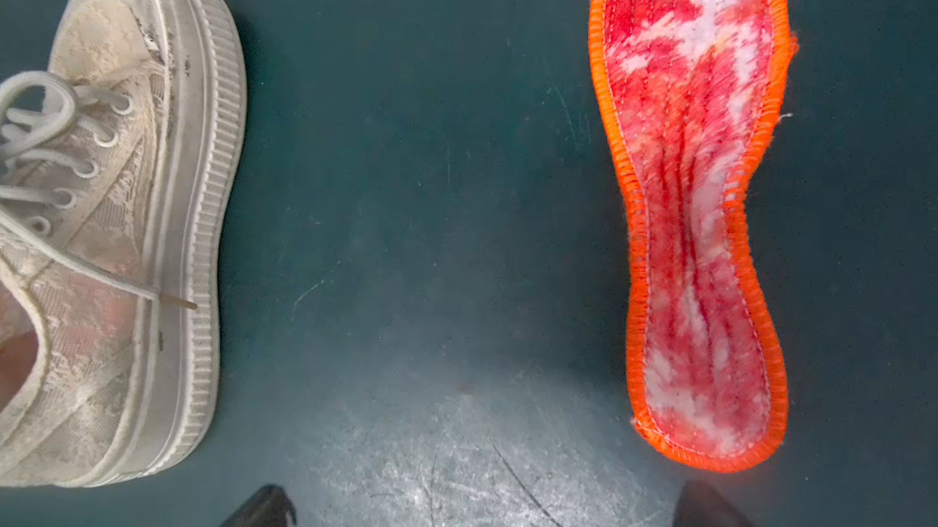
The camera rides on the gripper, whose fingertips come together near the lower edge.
For alignment with the shoe at (95, 181), is a left correction of the hand required? (yes/no) Answer: yes
The gripper tips — how far from the orange-edged red-and-white woven insole? Answer: 18.2cm
What is the distance between the camera and the shoe at (95, 181)? Answer: 20.3cm
